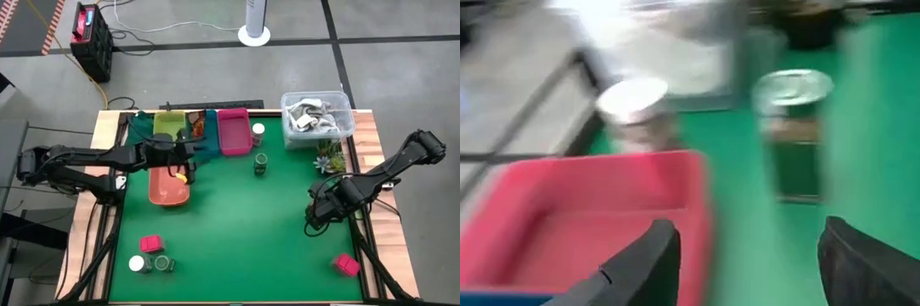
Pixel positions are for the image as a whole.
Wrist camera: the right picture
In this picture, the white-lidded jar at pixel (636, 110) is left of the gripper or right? Left, no doubt.
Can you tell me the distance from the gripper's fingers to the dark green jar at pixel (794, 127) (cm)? About 19 centimeters straight-line.
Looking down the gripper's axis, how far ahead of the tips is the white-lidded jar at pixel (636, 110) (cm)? 21 centimeters.
